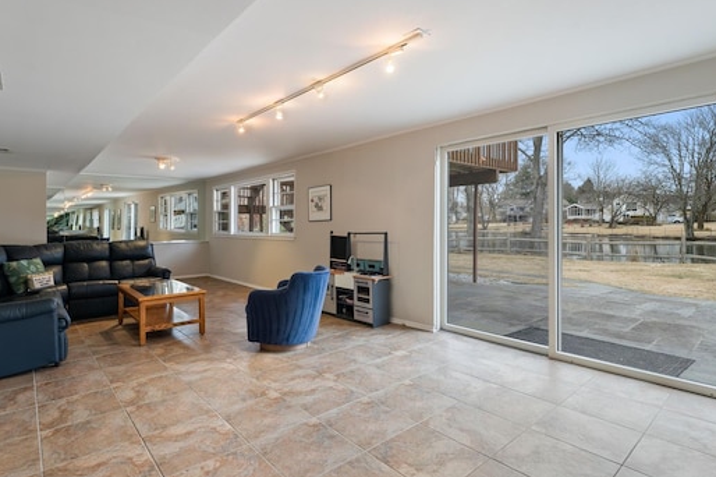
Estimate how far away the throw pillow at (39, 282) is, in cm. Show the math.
Endpoints: (27, 284), (54, 278)
True size ≈ 35.1 cm
Size in pixels = √((54 - 27)² + (284 - 278)²) = 28 px
Focal length ≈ 380 px
Distance from the camera = focal length × true size / size in pixels = 380 × 35.1 / 28 = 476.4 cm
